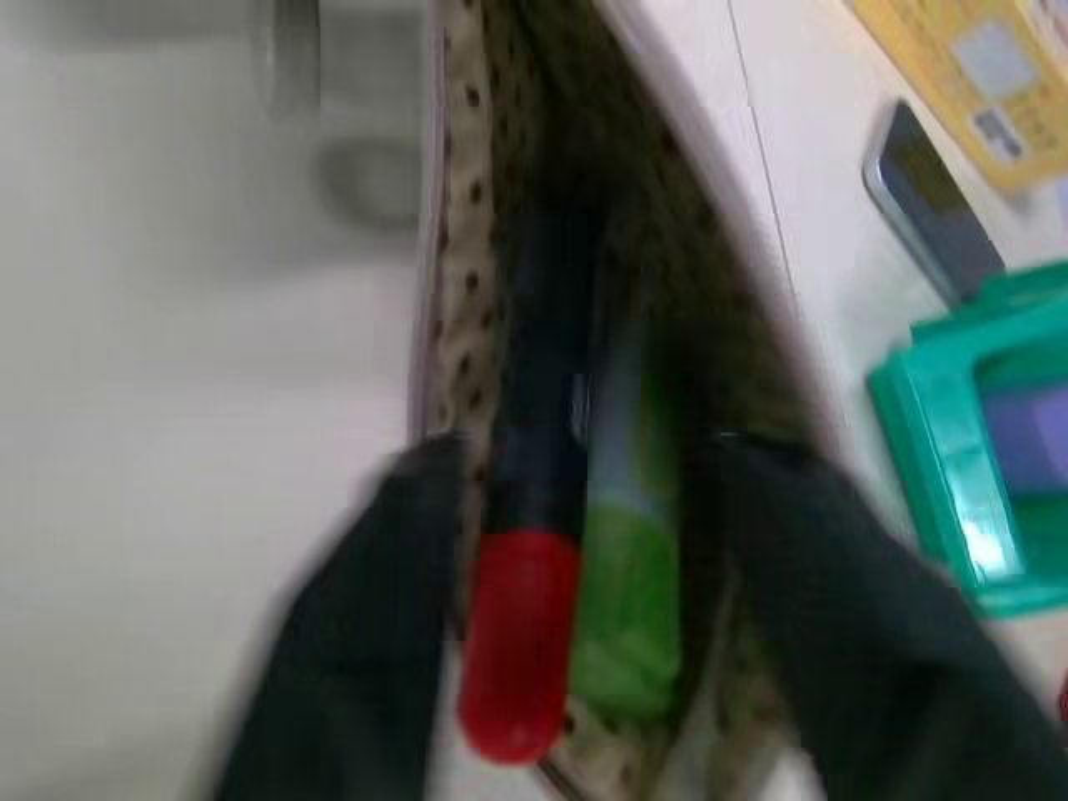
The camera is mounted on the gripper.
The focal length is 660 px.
In the real world, how long is the green highlighter? Round it.
Answer:
Around 7 cm.
Quick one: depth of the red marker? Round it.
Answer:
Around 11 cm.
Can the hand, opened 3.8 cm, get around the green highlighter?
Answer:
Yes.
Calculate the distance from the green highlighter to the pouch. Round it.
Answer:
Around 7 cm.
Which lies at the greater depth: the green highlighter or the pouch?
Answer:
The pouch.
